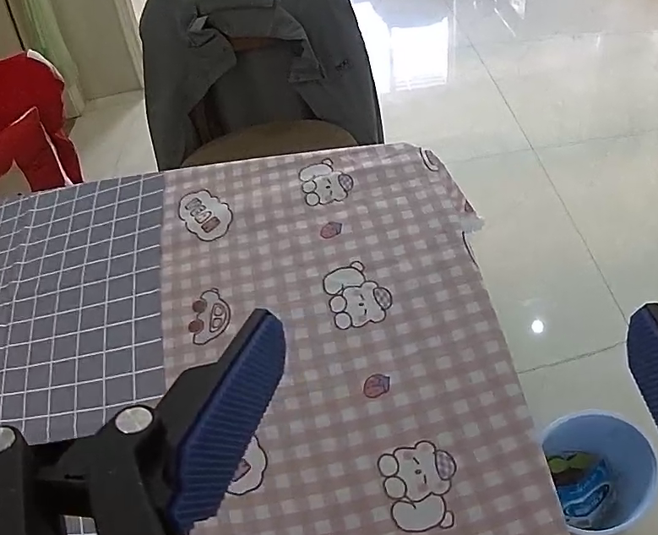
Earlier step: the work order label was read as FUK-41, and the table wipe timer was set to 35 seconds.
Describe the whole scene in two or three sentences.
A table covered with a pink checked cloth printed with white cartoon animals and a dark grid-patterned cloth stands on a shiny pale tile floor. Behind it is a chair with a dark grey garment draped over its back, and a red fabric item is at the left. A light blue bin with some litter inside sits on the floor at the lower right, and the gripper's dark blue ribbed fingers show in the foreground.
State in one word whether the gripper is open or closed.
Open
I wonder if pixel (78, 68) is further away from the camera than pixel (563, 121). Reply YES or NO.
YES
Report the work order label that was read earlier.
FUK-41
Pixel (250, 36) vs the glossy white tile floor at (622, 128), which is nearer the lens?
pixel (250, 36)
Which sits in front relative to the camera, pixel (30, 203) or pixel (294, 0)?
pixel (30, 203)
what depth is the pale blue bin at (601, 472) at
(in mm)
885 millimetres
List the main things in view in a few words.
Table, cloths, chair, jacket, bin, red fabric item
